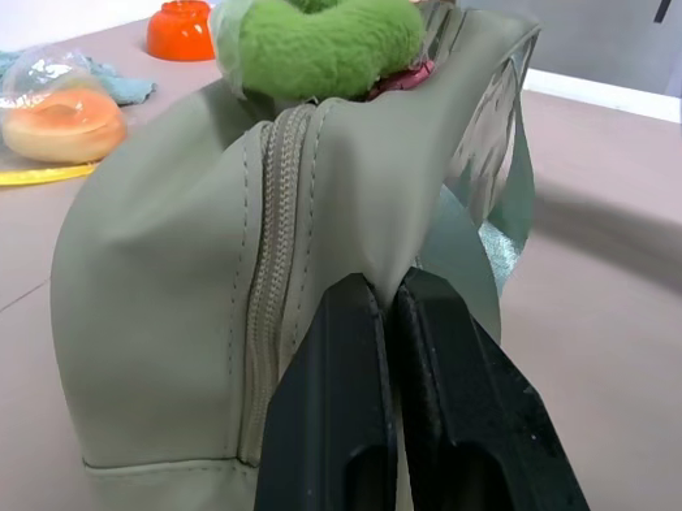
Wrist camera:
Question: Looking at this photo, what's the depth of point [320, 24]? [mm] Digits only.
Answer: 126

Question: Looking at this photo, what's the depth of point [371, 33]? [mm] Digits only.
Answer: 130

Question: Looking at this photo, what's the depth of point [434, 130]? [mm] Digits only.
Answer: 116

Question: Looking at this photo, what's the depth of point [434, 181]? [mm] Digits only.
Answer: 106

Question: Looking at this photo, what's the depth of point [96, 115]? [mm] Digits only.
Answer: 387

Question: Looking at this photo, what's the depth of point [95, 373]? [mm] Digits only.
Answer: 113

